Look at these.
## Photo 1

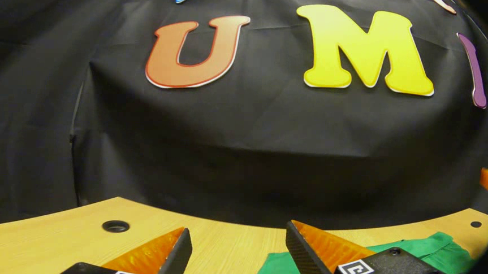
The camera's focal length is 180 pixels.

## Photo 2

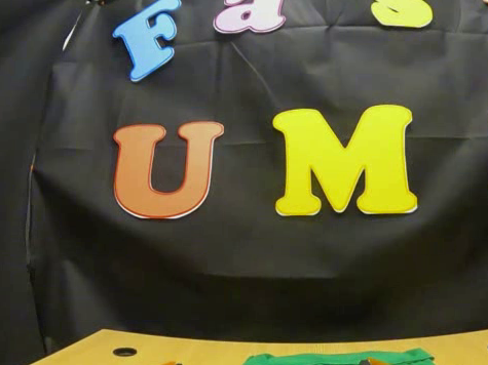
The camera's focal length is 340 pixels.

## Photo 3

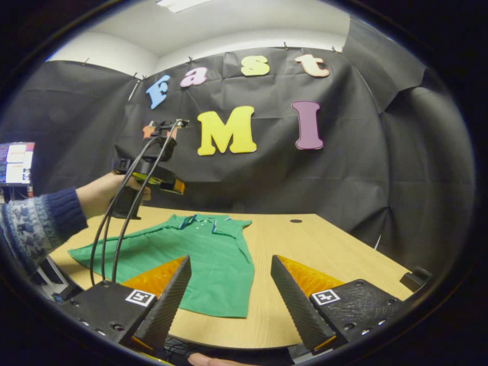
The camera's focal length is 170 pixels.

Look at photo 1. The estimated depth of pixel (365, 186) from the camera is 0.287 meters.
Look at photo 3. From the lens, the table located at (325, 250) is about 0.372 meters away.
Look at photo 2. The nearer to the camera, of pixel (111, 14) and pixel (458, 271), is pixel (458, 271).
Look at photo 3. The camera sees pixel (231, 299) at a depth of 0.199 meters.
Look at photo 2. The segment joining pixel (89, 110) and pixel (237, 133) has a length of 0.453 meters.
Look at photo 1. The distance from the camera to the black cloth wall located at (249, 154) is 0.325 meters.
